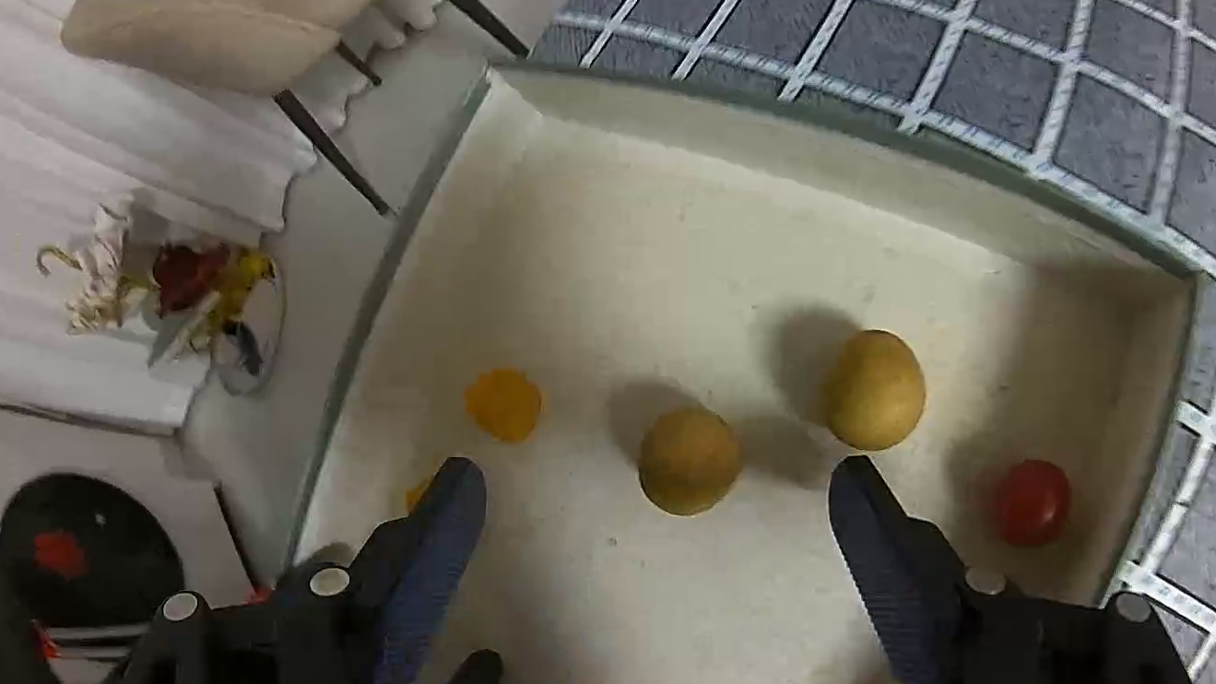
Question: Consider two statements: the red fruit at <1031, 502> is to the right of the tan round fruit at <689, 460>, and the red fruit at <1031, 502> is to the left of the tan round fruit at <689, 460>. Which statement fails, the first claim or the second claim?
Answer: the second claim

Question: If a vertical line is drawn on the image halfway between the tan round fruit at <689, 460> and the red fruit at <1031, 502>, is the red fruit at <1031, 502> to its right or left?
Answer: right

